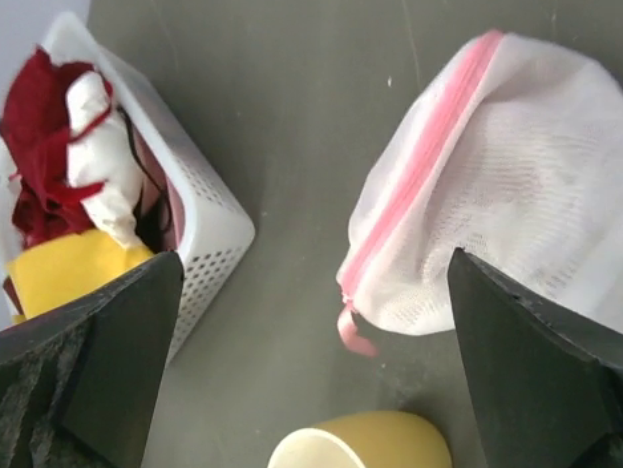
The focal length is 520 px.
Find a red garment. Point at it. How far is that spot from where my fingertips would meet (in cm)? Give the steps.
Where the fingertips would meet: at (314, 262), depth ≈ 14.9 cm
Red garment: at (33, 128), depth ≈ 42.5 cm
Ahead = object depth - fingertip depth = 42.5 - 14.9 = 27.6 cm
Right of the fingertips ≈ -23.8 cm
Down from the fingertips ≈ -7.2 cm
Distance = √(ahead² + right² + down²) = √(27.6² + (-23.8)² + (-7.2)²) = 37.1 cm
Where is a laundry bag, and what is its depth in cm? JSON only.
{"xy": [607, 197], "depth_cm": 22.4}
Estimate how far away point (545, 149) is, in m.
0.229
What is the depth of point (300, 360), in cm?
42.2
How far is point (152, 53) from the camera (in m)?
0.610
